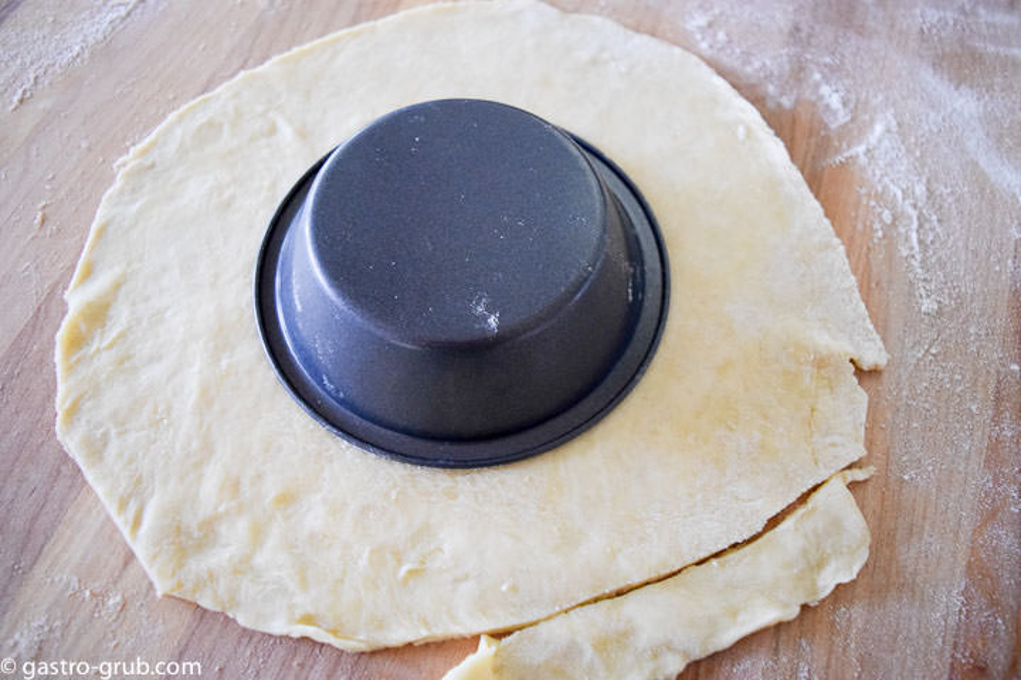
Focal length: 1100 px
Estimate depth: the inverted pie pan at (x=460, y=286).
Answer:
0.328 m.
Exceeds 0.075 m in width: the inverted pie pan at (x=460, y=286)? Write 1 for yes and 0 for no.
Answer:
1
